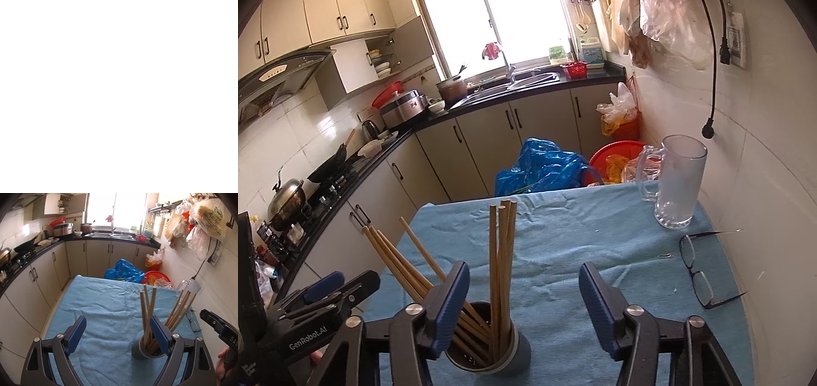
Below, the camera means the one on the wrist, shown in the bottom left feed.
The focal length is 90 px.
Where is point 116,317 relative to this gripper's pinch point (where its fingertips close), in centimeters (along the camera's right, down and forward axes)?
(-0.5, 5.9, 20.1)

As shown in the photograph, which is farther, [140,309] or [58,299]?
[58,299]

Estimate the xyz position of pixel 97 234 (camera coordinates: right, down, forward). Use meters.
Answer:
(-0.341, -0.966, 1.284)

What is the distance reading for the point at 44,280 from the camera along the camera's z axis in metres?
0.794

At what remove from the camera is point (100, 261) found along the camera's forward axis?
1.325m

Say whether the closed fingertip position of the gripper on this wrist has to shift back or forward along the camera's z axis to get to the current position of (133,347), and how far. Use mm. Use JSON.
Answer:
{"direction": "forward", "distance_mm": 99}

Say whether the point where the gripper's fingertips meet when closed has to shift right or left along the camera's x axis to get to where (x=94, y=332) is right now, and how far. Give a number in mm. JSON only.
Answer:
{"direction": "left", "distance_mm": 78}

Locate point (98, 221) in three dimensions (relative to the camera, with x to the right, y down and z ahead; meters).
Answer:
(-0.383, -1.377, 1.360)

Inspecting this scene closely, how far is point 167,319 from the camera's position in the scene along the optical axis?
0.199 meters

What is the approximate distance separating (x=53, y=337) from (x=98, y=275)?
136.1 cm

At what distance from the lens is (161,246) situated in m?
1.066

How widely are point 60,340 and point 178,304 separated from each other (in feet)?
1.775

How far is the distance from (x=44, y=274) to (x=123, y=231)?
1.465m

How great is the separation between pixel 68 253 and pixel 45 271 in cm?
55.9

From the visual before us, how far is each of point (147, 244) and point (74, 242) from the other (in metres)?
1.068

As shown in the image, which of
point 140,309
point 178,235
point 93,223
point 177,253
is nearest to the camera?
point 140,309

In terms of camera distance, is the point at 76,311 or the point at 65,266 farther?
the point at 65,266

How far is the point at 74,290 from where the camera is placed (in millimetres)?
397

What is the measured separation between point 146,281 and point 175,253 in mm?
485

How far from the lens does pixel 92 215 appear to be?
125.4 centimetres

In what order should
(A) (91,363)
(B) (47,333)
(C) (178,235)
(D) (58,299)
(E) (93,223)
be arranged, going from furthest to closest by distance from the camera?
(E) (93,223), (D) (58,299), (C) (178,235), (B) (47,333), (A) (91,363)

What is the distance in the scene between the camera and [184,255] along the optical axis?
63.4 centimetres

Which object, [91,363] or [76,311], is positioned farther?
[76,311]

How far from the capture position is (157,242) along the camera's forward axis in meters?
1.157

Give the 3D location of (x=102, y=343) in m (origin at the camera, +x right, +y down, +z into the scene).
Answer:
(-0.051, 0.161, 0.252)

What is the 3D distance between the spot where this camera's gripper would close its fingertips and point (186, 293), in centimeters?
16.4

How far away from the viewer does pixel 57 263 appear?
1.016m
